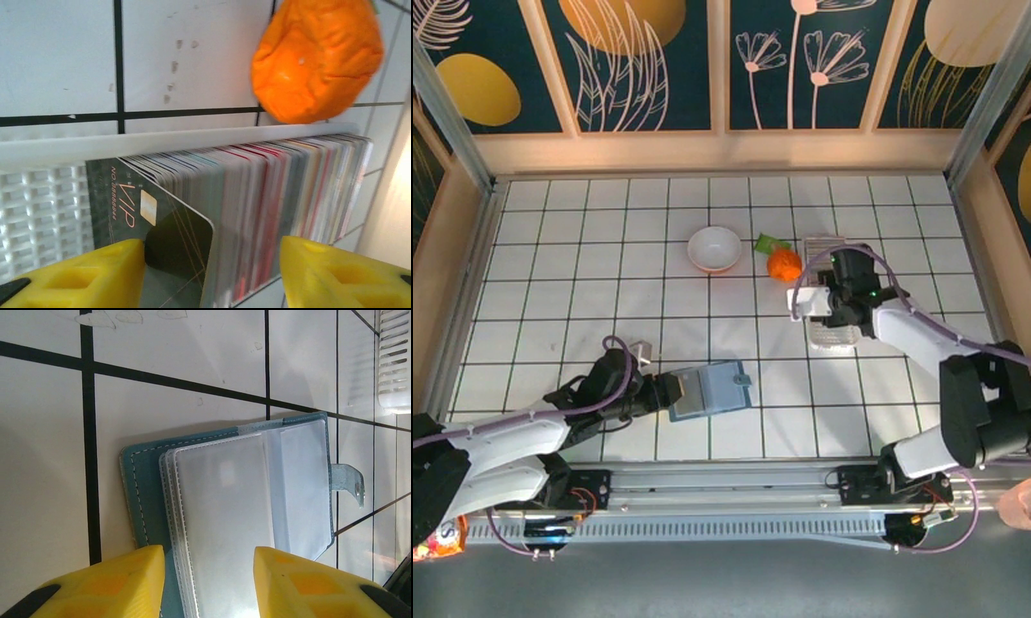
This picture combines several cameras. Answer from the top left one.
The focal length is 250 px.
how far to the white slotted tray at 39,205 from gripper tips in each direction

3.1 inches left, 0.0 inches up and 1.0 inches forward

